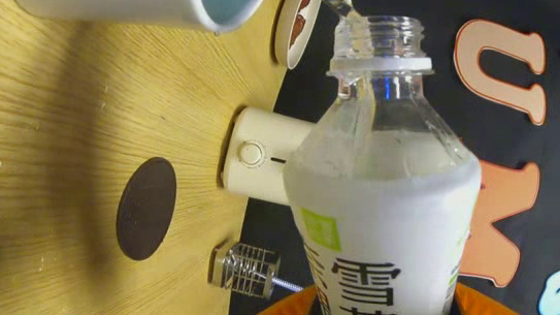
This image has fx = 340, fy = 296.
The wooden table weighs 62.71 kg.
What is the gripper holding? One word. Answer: Bottle
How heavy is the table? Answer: The table weighs 62.71 kg.
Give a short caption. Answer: Open drink over a wooden table
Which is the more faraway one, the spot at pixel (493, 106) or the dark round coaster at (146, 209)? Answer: The spot at pixel (493, 106) is farther.
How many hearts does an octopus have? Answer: An octopus has three hearts.
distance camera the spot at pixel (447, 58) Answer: Depth: 648 mm.
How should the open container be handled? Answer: Grip it firmly but gently and tilt it slowly, since it has no cap and could spill.
